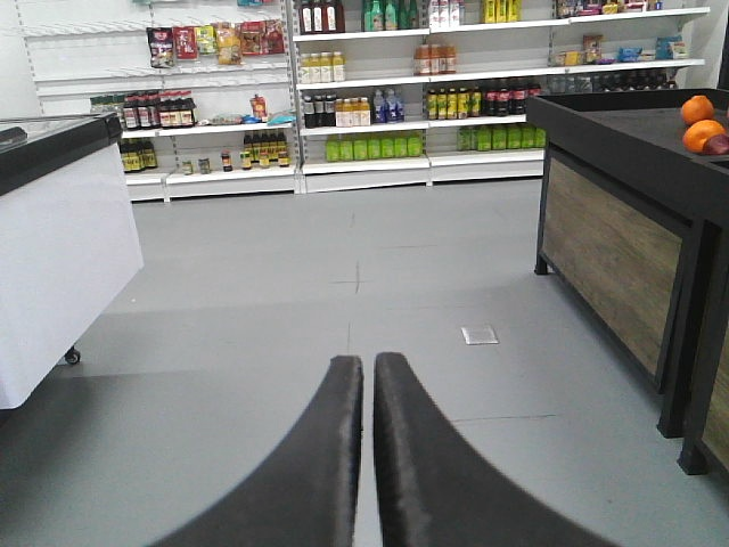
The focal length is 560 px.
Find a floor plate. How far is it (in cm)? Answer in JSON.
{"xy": [480, 334], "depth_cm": 202.3}
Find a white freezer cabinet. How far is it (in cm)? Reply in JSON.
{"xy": [56, 262], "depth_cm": 138.7}
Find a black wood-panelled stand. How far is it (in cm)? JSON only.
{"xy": [605, 251], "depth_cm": 176.2}
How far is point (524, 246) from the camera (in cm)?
279.4
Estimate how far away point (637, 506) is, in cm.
127.0
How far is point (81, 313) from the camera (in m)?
1.499
